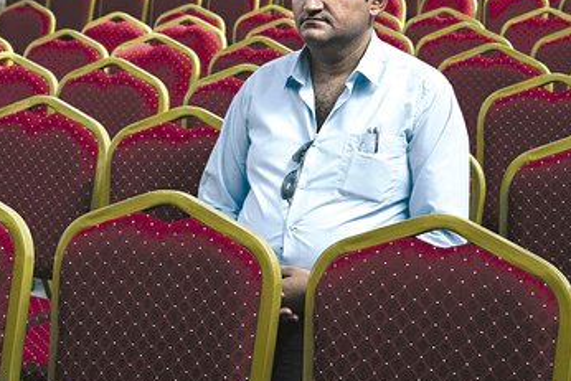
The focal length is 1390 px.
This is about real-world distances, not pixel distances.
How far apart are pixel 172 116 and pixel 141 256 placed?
3.65ft

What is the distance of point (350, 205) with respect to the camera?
315cm

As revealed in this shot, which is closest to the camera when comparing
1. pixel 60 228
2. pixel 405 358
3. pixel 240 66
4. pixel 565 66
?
pixel 405 358

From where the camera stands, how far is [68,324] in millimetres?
2687

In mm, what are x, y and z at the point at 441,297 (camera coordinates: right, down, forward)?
(267, 183, 2384)

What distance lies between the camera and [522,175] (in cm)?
333

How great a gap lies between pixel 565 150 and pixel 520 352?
1112mm

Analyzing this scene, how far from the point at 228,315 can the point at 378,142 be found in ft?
2.54

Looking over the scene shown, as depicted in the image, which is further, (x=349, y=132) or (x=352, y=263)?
(x=349, y=132)

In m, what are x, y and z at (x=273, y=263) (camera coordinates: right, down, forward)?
(-0.02, 0.13, 2.51)

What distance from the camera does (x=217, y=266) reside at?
8.33 ft

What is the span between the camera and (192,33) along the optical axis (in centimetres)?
666

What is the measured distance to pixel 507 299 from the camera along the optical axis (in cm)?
234

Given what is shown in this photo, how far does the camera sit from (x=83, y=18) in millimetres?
9743

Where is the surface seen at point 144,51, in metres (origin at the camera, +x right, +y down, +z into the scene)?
(-0.59, -0.58, 5.79)

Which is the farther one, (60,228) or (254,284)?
(60,228)

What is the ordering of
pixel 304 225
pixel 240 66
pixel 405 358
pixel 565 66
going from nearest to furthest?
pixel 405 358, pixel 304 225, pixel 240 66, pixel 565 66

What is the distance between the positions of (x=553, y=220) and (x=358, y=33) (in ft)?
2.10

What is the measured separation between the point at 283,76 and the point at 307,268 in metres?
0.48

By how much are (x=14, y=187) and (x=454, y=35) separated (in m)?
2.61

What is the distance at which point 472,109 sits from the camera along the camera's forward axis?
500 cm

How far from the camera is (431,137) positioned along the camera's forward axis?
3.12m

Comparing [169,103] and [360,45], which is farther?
[169,103]
